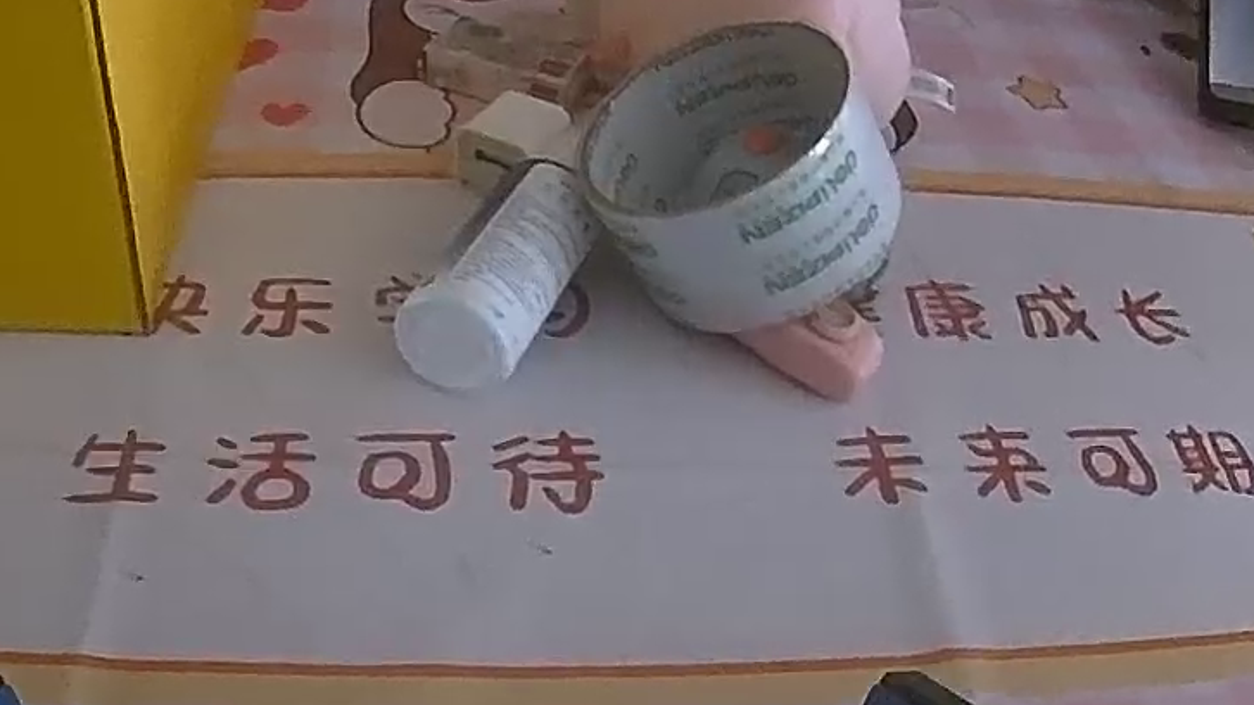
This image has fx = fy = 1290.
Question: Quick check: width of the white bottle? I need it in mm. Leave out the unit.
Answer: 29

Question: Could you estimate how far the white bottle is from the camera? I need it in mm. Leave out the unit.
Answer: 329

